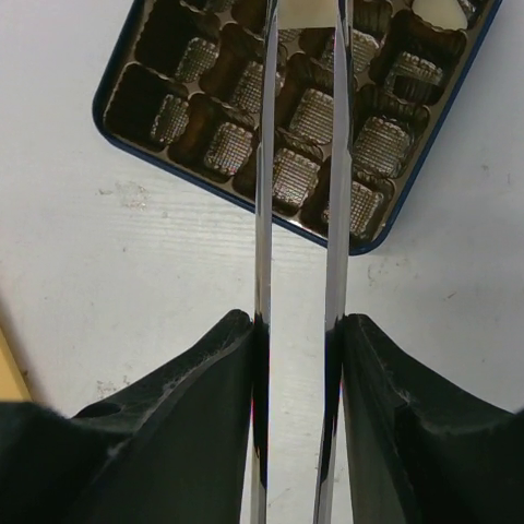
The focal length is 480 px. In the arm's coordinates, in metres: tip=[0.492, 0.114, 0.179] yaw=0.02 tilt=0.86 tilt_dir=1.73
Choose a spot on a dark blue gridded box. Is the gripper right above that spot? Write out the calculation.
Dark blue gridded box: pixel (224, 147)
Spot straight below the gripper: (338, 283)
Error right in the picture ~ -0.076 m
Error up in the picture ~ 0.089 m
Picture right, in the arm's axes = (cos(yaw), sin(yaw)) = (cos(0.02), sin(0.02)) = (1.000, 0.020)
Picture up, in the arm's axes = (-sin(yaw), cos(yaw)) = (-0.020, 1.000)
Move = error right * picture right + error up * picture up = -0.076 * (1.000, 0.020) + 0.089 * (-0.020, 1.000) = (-0.078, 0.087) m
Goal = tip + move = (0.492, 0.114) + (-0.078, 0.087) = (0.414, 0.201) m
Length of the move = sqrt((-0.078)**2 + 0.087**2) = 0.117 m
Lined up (within 0.02 m)? 0.117 >= 0.02, so no
